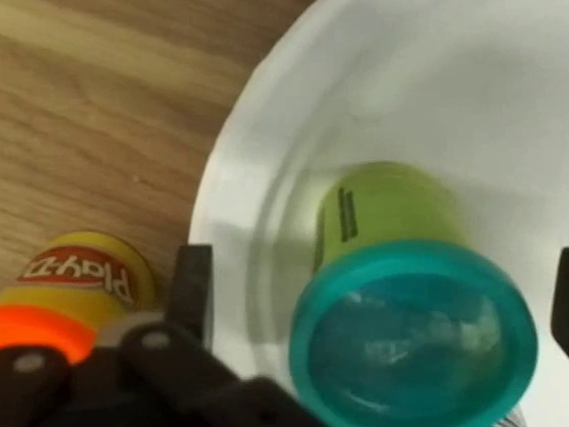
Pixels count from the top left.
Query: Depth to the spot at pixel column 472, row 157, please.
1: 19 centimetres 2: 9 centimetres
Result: 1
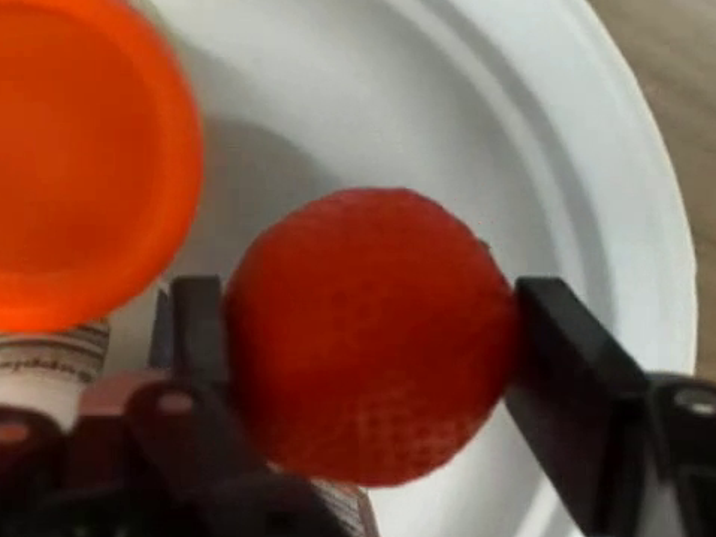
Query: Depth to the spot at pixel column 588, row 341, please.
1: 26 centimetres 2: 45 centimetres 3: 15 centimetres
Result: 3
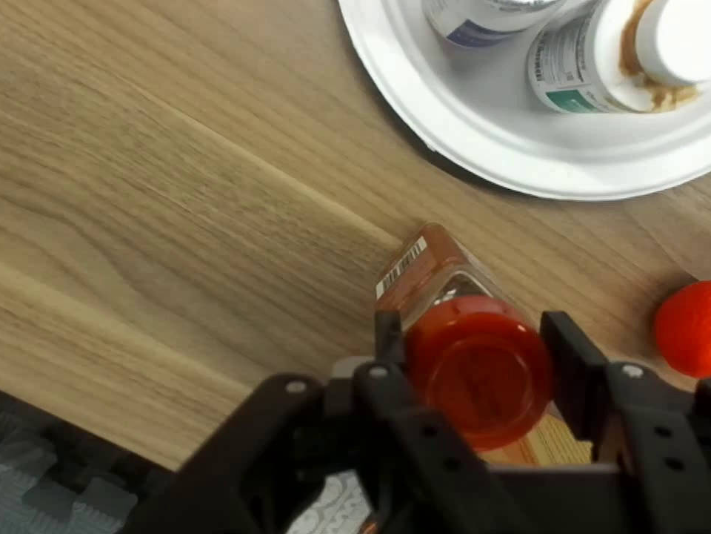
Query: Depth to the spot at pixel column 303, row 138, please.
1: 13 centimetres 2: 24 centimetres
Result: 2
